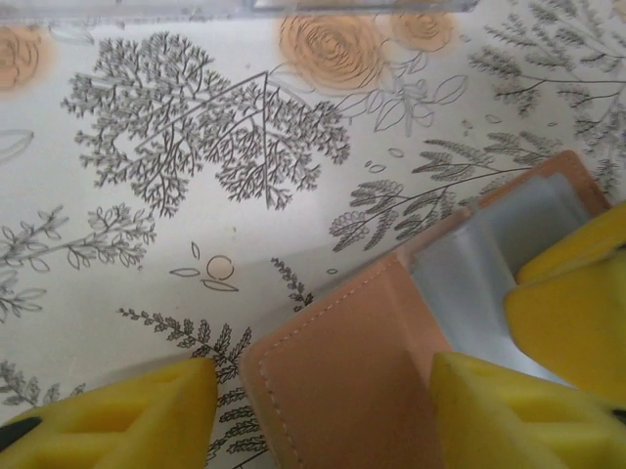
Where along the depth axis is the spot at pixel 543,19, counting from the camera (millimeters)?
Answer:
The depth is 172 mm.
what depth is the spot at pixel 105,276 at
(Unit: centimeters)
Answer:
Maybe 10.1 cm.
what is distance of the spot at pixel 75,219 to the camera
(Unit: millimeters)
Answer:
Depth: 103 mm.
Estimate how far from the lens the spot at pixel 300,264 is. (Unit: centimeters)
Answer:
Approximately 11.6 cm.
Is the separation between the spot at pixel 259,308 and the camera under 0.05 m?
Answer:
no
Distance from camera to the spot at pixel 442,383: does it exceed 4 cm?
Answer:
yes
